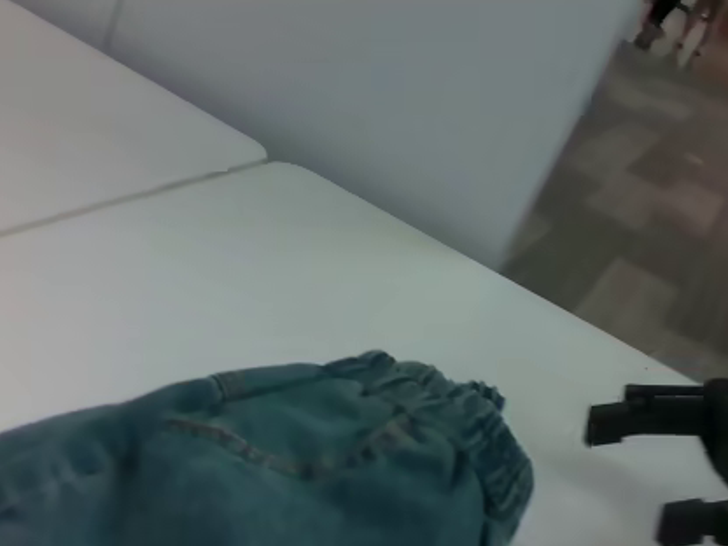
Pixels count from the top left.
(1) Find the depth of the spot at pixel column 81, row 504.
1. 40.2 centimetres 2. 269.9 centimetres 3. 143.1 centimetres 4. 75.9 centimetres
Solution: 1. 40.2 centimetres
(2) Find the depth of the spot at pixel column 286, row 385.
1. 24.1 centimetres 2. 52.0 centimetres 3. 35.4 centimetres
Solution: 2. 52.0 centimetres
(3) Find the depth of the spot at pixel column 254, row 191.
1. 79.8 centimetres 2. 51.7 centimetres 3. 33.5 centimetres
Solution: 1. 79.8 centimetres
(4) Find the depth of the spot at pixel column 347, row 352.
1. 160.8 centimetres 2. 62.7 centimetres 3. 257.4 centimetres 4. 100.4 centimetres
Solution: 2. 62.7 centimetres
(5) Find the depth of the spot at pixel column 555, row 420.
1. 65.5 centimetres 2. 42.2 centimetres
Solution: 1. 65.5 centimetres
